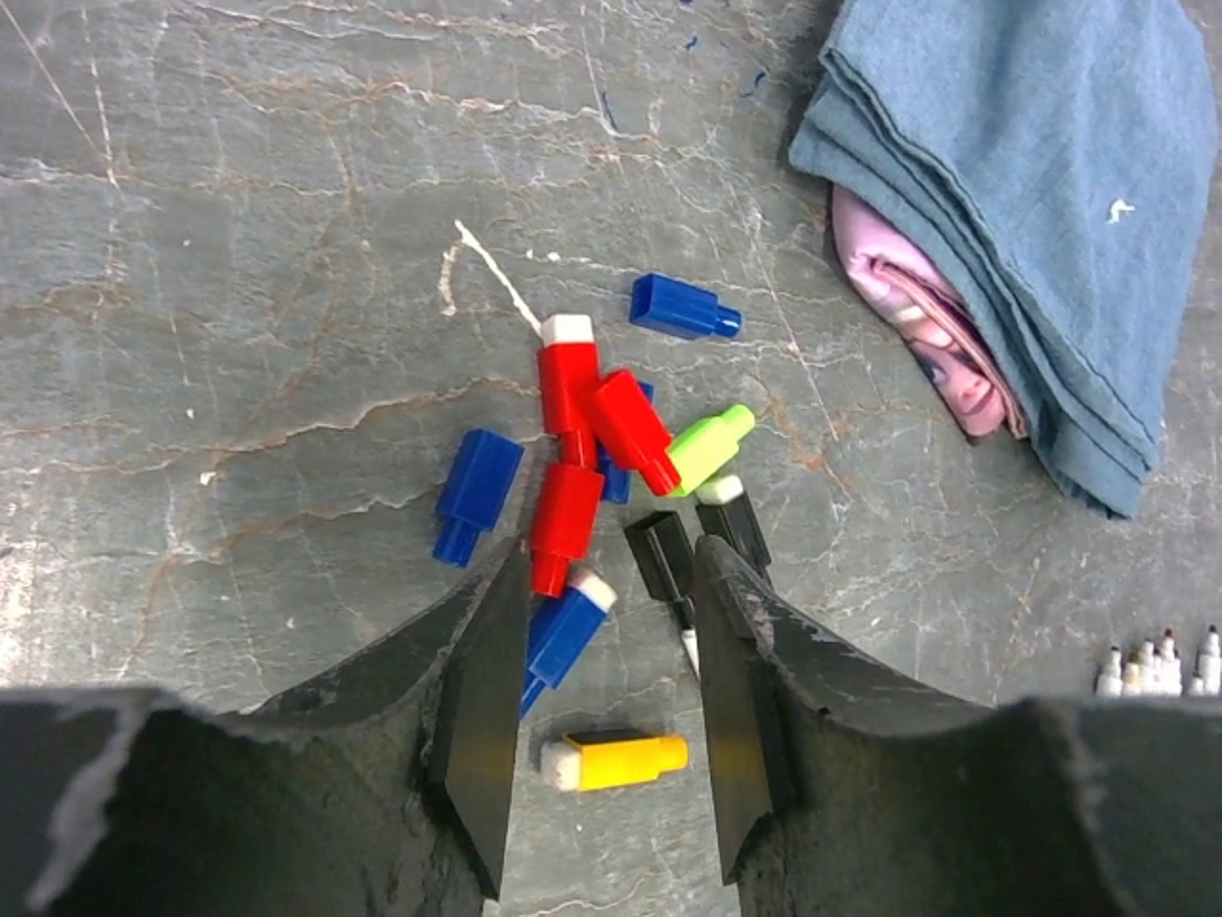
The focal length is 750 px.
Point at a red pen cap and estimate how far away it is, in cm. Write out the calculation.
Location: (621, 415)
Edges: (599, 382), (668, 492)
Apparent span = √((668 − 599)² + (492 − 382)²) = 130 px
Real span ≈ 3.4 cm
Depth = focal length × real span ÷ apparent span = 750 × 3.4 ÷ 130 = 19.6 cm
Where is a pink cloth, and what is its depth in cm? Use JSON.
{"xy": [892, 276], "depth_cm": 25.4}
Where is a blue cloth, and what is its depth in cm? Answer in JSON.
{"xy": [990, 123], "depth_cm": 24.7}
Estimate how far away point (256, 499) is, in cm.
16.5
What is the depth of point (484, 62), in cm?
19.8
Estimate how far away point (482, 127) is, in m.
0.20
